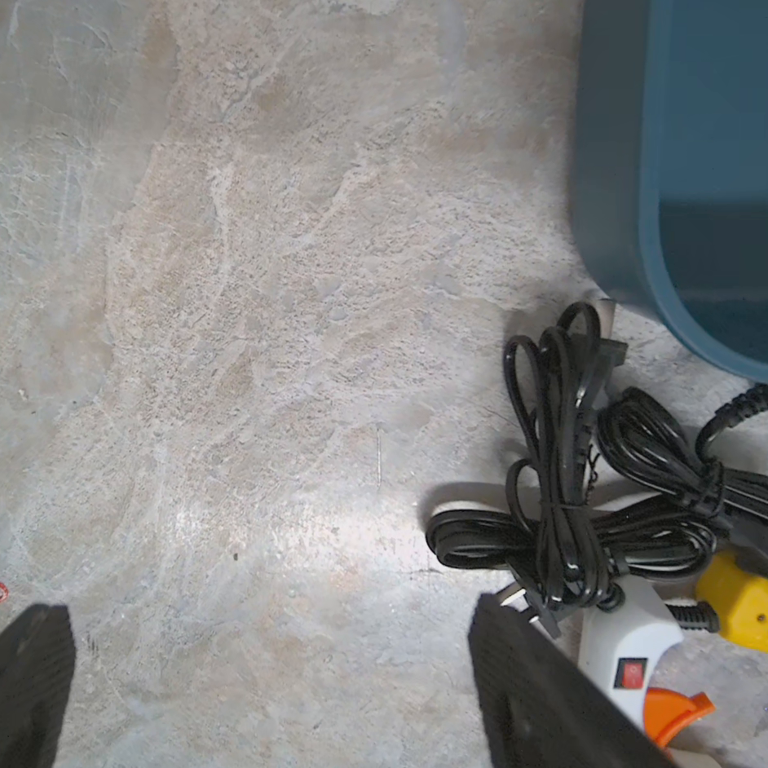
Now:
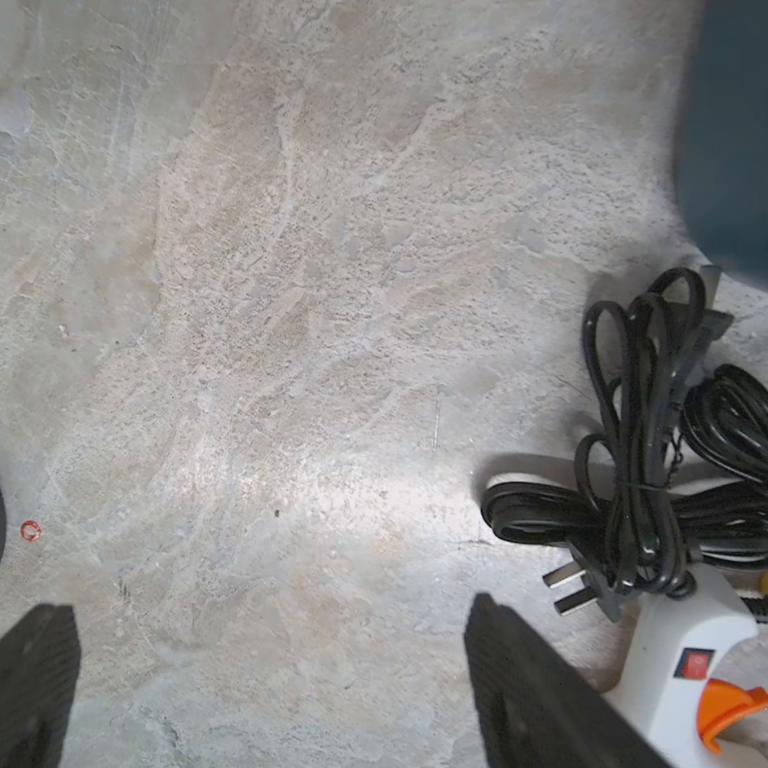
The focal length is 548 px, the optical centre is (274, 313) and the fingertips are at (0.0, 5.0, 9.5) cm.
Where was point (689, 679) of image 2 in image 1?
[628, 688]
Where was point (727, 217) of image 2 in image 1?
[605, 256]
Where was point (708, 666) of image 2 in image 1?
[643, 675]
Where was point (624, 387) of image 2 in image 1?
[541, 414]
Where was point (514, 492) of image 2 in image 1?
[456, 519]
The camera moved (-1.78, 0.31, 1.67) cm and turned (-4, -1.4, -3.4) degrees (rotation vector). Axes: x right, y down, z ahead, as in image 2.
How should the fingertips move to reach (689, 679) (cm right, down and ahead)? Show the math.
Match in image 1: (628, 688)
Lens distortion: small
With the camera's turn undone = (628, 688) rotated by (4, 1.4, 3.4) degrees = (609, 659)
Parallax in x = 609 - 689 = -80 px
Pixels from centre = 609 - 274 = 335 px
Depth = (focal length × move right - pixels from centre × move ahead) / parallax = (548 × (-1.78) - 335 × 1.67) / (-80) = (-975.44 - 559.45) / (-80) = -1534.89 / (-80) = 19.2 cm
Right of the camera ≈ 14.7 cm
Down from the camera ≈ 12.0 cm
From the fingertips = (right, down, depth) - fingertips = (14.7, 12.0, 19.2) - (0.0, 5.0, 9.5) = (14.7, 7.0, 9.7) cm
Between the fingers? no
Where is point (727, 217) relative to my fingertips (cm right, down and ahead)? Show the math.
Match in image 1: (605, 256)
Lens distortion: small
With the camera's turn undone = (605, 256) rotated by (4, 1.4, 3.4) degrees = (631, 237)
Parallax in x = 631 - 727 = -96 px
Pixels from centre = 631 - 274 = 357 px
Depth = (focal length × move right - pixels from centre × move ahead) / parallax = (548 × (-1.78) - 357 × 1.67) / (-96) = (-975.44 - 596.19) / (-96) = -1571.63 / (-96) = 16.4 cm
Right of the camera ≈ 13.6 cm
Down from the camera ≈ -2.7 cm
From the fingertips = (right, down, depth) - fingertips = (13.6, -2.7, 16.4) - (0.0, 5.0, 9.5) = (13.6, -7.7, 6.9) cm
Between the fingers? no
